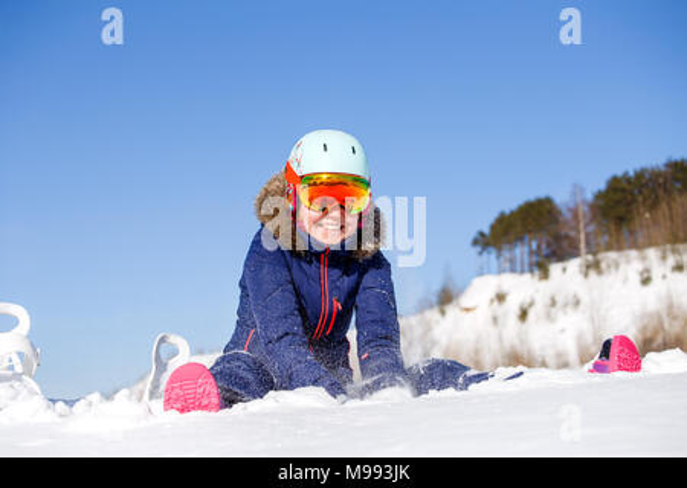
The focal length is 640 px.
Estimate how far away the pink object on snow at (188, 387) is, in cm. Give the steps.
Edges: (162, 394), (220, 395)
True span: about 18.7 cm
Apparent span = sqrt((220 - 162)^2 + (395 - 394)^2) = 58 px
Distance = focal length * true span / apparent span = 640 * 18.7 / 58 = 206.3 cm
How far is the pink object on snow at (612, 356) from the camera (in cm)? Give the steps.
Edges: (589, 367), (641, 367)
True span: about 23.8 cm
Apparent span = 641 - 589 = 52 px
Distance = focal length * true span / apparent span = 640 * 23.8 / 52 = 292.9 cm
